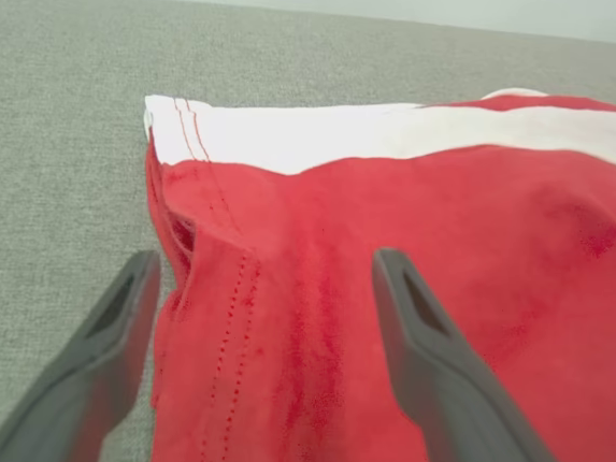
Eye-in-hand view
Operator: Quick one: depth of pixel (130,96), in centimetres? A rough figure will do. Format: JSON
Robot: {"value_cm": 24}
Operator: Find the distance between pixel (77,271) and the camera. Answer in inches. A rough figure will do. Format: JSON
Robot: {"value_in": 7}
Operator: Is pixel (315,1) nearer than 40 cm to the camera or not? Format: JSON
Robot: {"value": false}
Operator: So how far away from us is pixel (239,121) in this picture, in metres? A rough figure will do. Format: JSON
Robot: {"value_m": 0.21}
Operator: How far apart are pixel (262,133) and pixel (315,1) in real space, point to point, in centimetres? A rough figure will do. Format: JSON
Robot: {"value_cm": 40}
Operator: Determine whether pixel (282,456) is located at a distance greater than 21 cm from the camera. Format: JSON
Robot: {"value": false}
